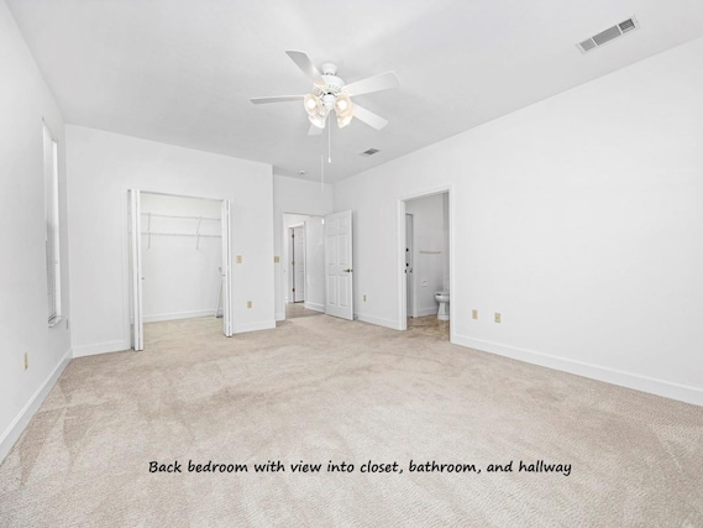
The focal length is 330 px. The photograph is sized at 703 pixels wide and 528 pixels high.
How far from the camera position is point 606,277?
281cm

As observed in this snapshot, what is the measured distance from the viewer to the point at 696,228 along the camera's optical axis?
234cm

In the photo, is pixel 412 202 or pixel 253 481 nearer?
pixel 253 481

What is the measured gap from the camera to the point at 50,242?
131 inches

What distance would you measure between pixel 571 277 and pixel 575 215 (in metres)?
0.59

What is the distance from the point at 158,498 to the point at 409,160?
14.9 ft

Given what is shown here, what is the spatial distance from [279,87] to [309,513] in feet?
10.3

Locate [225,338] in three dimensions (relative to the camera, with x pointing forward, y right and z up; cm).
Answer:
(470, -178, -105)

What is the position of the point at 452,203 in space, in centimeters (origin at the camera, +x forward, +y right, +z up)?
(417, 132, 78)

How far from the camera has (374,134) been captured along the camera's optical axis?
4.07m

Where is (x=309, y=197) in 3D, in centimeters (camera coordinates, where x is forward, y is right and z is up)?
(644, -81, 131)

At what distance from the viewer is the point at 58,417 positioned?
2366mm

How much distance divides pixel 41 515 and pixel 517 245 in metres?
3.97

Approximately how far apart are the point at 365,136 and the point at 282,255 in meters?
2.80

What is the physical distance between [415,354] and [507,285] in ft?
4.26

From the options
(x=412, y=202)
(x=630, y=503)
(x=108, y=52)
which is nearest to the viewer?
(x=630, y=503)

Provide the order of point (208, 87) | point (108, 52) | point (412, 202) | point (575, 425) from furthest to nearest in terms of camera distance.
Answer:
point (412, 202), point (208, 87), point (108, 52), point (575, 425)

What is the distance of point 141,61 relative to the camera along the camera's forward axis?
2.65 metres

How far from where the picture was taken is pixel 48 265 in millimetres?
3261

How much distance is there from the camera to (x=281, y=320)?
231 inches

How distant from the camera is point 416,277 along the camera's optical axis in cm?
623

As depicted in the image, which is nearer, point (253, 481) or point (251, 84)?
point (253, 481)
